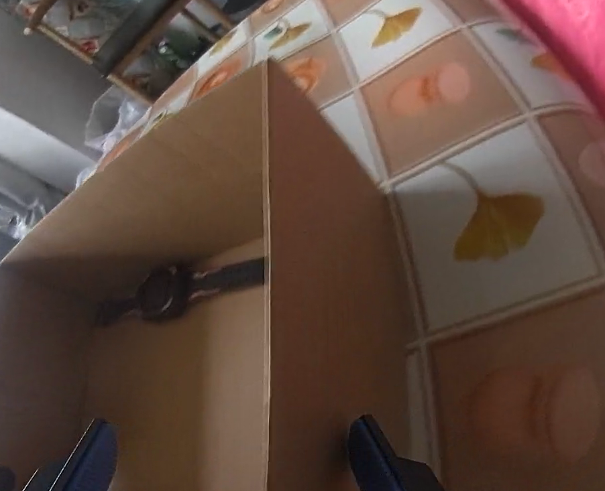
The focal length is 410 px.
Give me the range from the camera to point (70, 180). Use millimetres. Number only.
1646
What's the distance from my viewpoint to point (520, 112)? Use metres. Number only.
0.212
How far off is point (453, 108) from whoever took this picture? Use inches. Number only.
9.4
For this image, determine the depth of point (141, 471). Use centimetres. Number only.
24.7
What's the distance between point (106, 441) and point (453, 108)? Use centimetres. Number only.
25.2
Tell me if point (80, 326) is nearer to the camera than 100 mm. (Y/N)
N
